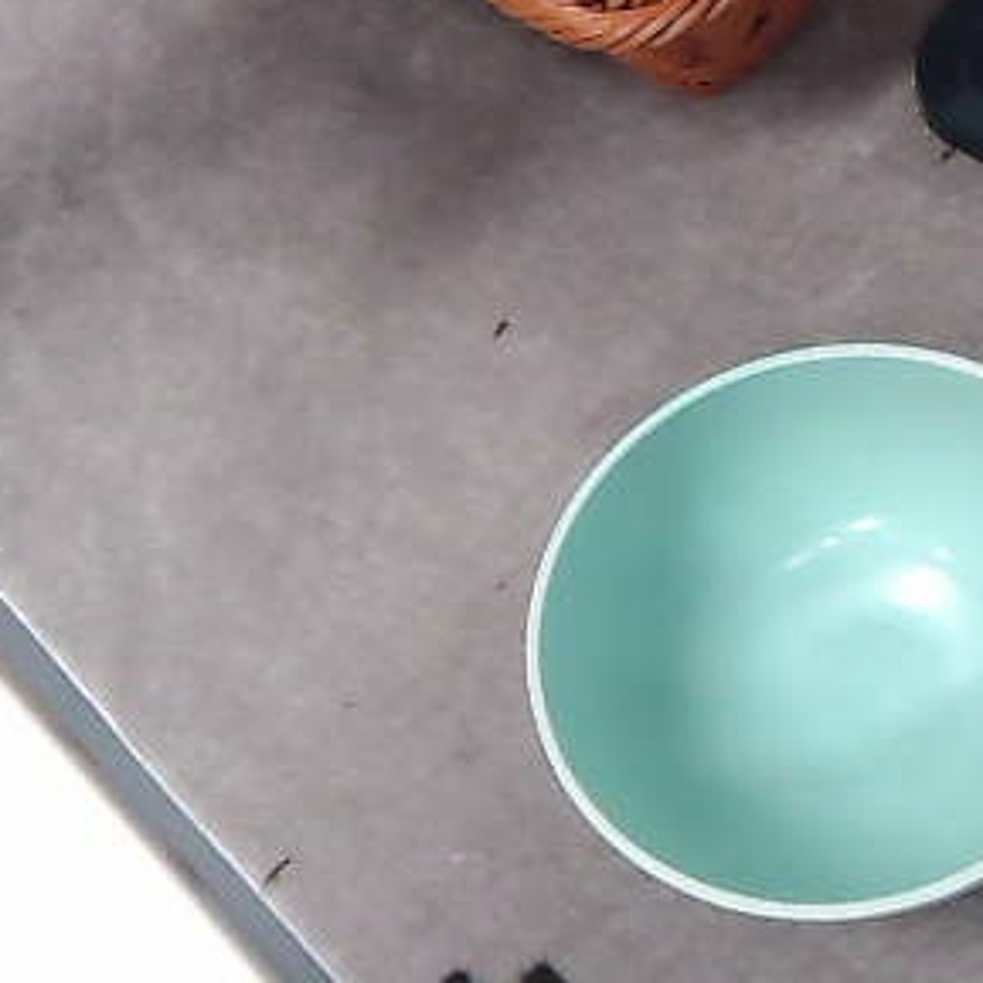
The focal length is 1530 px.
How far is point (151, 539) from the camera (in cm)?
43.3
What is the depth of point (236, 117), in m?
0.481
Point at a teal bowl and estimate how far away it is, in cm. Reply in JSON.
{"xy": [841, 624], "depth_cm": 34.8}
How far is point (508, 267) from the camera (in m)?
0.422
